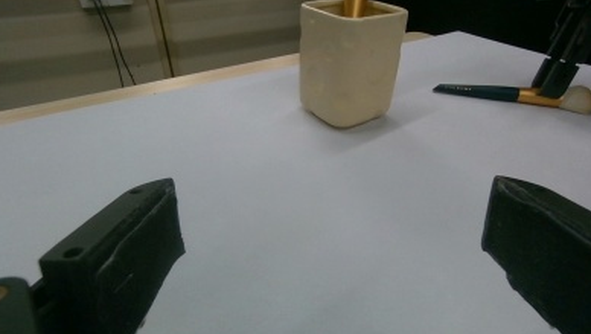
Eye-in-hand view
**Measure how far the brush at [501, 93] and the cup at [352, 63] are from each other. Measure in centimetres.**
22.5 cm

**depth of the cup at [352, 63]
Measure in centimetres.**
29.3 cm

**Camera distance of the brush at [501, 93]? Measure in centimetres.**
39.7 cm

